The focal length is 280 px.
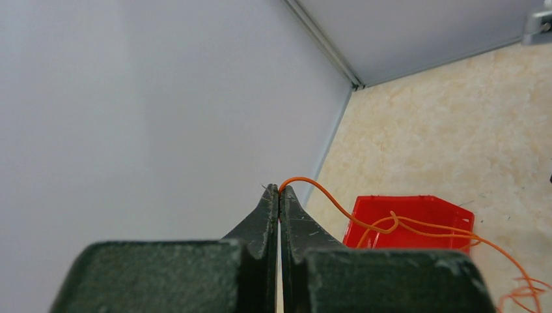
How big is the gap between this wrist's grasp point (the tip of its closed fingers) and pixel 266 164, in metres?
0.569

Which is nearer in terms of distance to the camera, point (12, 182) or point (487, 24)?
point (12, 182)

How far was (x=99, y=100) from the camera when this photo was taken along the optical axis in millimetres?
505

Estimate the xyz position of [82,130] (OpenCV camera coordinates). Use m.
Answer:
(-0.346, -0.046, 0.485)

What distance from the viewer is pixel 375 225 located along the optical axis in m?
0.534

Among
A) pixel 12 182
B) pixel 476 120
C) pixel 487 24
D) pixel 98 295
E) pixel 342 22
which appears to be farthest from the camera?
pixel 342 22

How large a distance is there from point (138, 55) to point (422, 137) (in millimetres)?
612

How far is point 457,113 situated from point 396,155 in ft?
0.481

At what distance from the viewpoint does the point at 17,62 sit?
1.454 ft

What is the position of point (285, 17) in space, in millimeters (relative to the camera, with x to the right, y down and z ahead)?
(14, -390, 788)

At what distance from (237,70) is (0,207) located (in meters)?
0.501

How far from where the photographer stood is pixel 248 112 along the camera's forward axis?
27.34 inches

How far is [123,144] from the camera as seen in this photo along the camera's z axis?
1.713 ft

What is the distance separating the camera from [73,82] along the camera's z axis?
1.587 ft

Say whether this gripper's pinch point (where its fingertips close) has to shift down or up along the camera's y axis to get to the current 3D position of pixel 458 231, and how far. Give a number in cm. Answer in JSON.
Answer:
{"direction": "down", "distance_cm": 9.3}

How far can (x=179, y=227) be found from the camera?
57.3 cm

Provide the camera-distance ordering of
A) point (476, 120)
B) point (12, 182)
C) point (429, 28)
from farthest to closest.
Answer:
point (429, 28), point (476, 120), point (12, 182)

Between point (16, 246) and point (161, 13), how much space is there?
1.593 ft

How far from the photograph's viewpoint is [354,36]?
80.8 centimetres

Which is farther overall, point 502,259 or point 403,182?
point 403,182

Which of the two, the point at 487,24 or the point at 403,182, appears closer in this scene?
the point at 403,182

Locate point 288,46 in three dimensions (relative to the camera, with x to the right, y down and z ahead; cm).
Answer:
(2.1, -30.8, 78.9)

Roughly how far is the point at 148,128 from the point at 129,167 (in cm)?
8.3

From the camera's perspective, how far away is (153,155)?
1.812ft

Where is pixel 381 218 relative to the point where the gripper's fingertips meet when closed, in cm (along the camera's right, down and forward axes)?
(19.1, 9.9, 38.4)

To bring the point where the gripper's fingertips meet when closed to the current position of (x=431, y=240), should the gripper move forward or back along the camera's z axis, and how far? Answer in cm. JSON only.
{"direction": "forward", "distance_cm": 31.8}

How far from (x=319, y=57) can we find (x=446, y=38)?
0.342m
